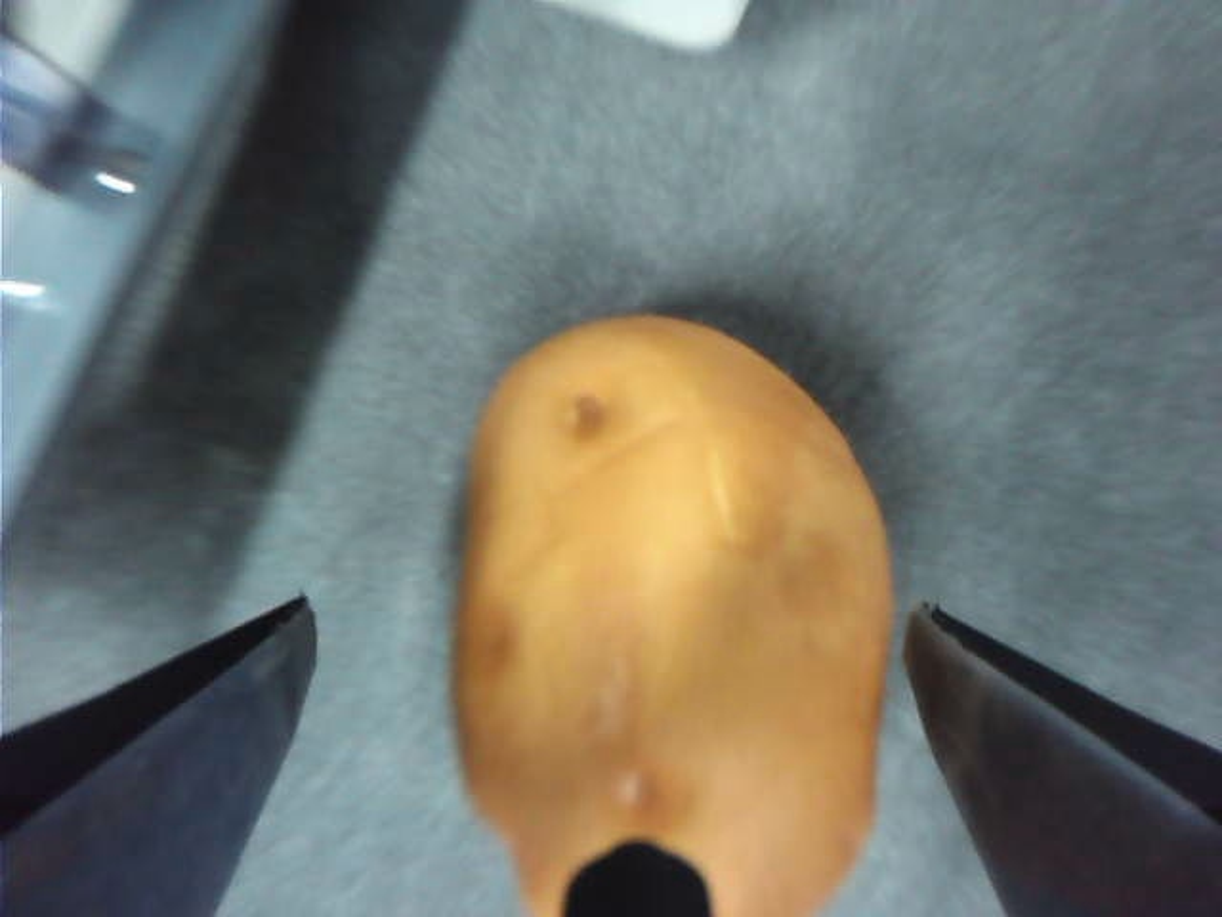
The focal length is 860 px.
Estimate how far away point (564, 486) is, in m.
0.111
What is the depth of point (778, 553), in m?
0.104
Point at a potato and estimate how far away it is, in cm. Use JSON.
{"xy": [676, 597], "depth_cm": 10.2}
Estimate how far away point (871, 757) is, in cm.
11.1
